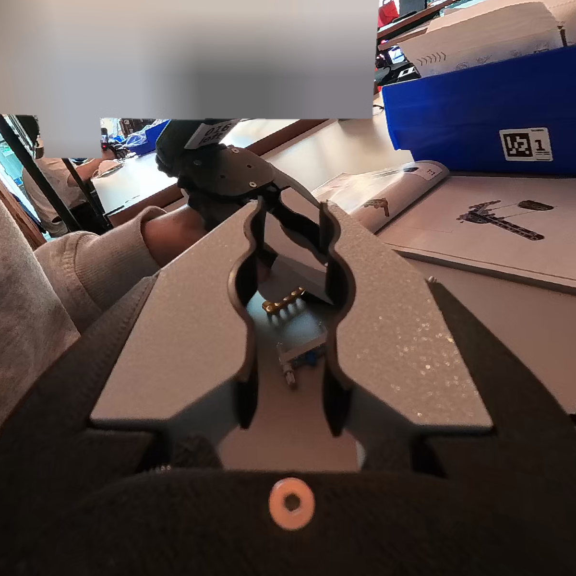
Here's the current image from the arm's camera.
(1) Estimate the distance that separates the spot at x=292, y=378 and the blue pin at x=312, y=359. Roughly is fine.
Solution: 2 centimeters
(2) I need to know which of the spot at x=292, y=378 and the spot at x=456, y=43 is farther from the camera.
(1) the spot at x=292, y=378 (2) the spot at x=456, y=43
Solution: (2)
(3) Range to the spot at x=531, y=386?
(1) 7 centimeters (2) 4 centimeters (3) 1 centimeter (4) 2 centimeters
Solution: (1)
